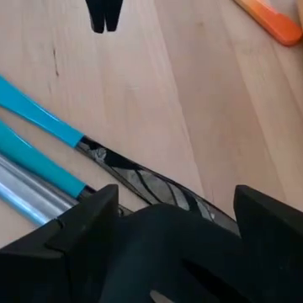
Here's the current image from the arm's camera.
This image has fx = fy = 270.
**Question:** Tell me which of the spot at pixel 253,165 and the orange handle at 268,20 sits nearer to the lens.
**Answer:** spot at pixel 253,165

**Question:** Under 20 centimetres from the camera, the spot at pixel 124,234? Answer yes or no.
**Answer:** yes

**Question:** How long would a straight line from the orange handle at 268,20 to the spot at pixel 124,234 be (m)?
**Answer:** 0.185

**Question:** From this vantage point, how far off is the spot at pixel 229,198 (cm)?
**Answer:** 15.2

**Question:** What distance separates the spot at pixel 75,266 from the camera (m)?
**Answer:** 0.064

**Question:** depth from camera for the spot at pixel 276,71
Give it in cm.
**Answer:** 18.9

